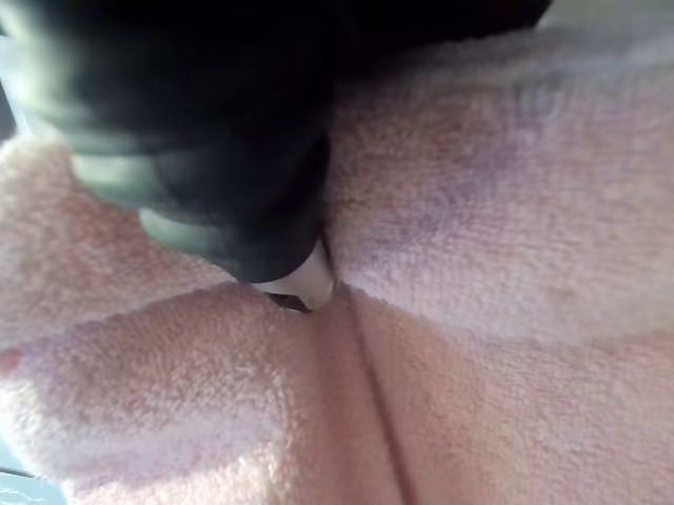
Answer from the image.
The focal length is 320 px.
1. I need the actual distance from the spot at pixel column 589, row 357 to the spot at pixel column 285, row 294, not the on-screen one. Report lengths in centimetres.
About 9.5 centimetres
2. I need the actual distance from the spot at pixel column 392, row 294 to the spot at pixel column 193, row 265, not the on-screen one. Report lengths in centimetres.
About 5.5 centimetres
3. I need the actual distance from the spot at pixel column 63, row 412 to the spot at pixel column 269, row 258, not the on-screen one. Report lengths in centimetres.
About 7.8 centimetres
4. Can you tell how far the spot at pixel column 392, row 294 is from the camera? Report lengths in centimetres.
About 9.2 centimetres
5. What's the range from the camera to the spot at pixel column 547, row 379? Report lengths in centimetres.
About 9.6 centimetres
6. Depth comparison between the spot at pixel column 269, row 258 and the spot at pixel column 589, row 357: which is farther?
The spot at pixel column 589, row 357
